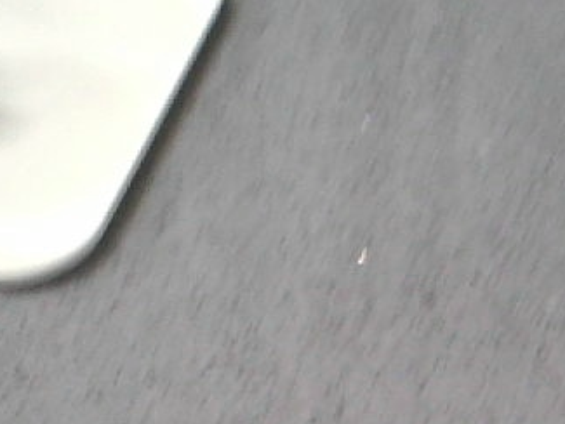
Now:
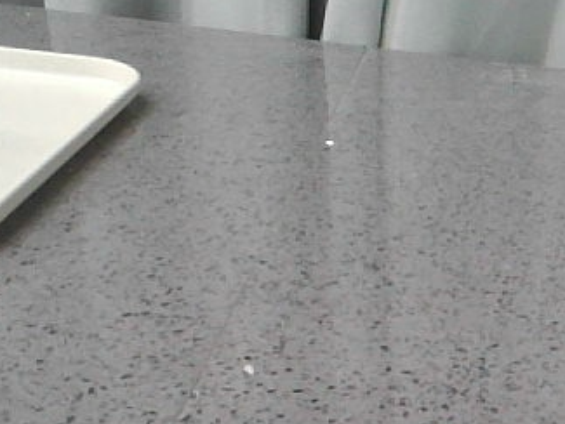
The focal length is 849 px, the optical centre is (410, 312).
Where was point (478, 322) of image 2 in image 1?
[512, 387]
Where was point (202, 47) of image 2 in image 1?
out of view
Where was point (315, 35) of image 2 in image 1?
out of view
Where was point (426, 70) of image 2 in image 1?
out of view
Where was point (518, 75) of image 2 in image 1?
out of view
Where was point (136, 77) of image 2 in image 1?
out of view
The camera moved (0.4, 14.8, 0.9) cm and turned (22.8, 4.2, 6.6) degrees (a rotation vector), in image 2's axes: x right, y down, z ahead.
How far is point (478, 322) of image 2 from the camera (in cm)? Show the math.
In image 1: (512, 387)
Lens distortion: small
With the camera's turn undone = (512, 387) rotated by (-22.8, -4.2, -6.6) degrees = (487, 747)
Parallax in y = 747 − 322 = 425 px
Pixels from centre = 747 − 312 = 435 px
Depth = (focal length × move down − pixels from centre × move ahead) ÷ parallax = (849 × 14.8 − 435 × 0.9) ÷ 425 = (12565.2 − 391.5) ÷ 425 = 12173.7 ÷ 425 = 28.6 cm
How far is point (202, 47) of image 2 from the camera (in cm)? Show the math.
In image 1: out of view, so can't triangulate
Depth ≈ 56.1 cm
